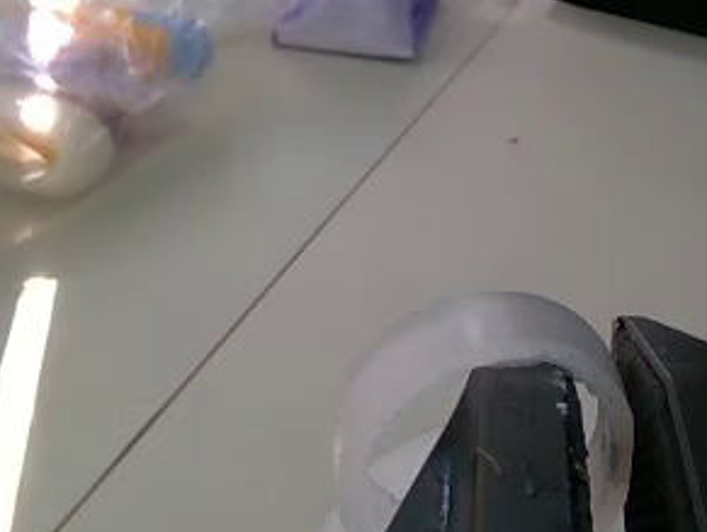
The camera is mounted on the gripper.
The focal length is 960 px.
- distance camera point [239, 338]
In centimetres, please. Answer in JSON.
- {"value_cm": 44.3}
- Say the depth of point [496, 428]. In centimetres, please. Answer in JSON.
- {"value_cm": 7.5}
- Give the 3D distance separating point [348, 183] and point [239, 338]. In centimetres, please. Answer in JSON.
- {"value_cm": 13.2}
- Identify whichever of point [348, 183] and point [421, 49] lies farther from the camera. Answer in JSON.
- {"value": "point [421, 49]"}
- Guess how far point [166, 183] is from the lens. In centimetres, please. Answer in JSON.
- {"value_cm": 53.5}
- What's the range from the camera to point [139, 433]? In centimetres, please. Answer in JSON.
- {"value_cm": 40.4}
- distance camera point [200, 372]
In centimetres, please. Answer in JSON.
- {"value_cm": 42.7}
